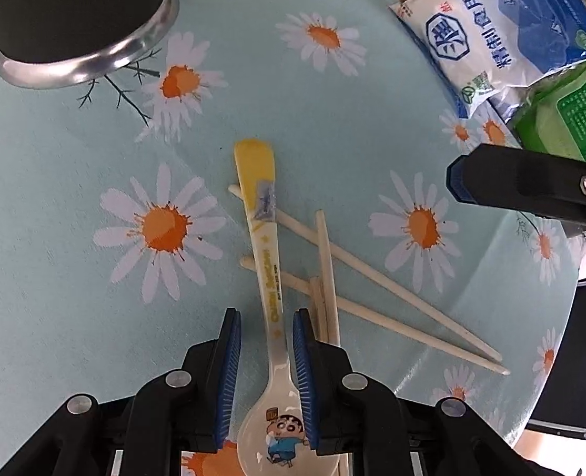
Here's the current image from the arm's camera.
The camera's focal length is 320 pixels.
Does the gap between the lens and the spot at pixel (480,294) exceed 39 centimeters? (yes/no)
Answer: no
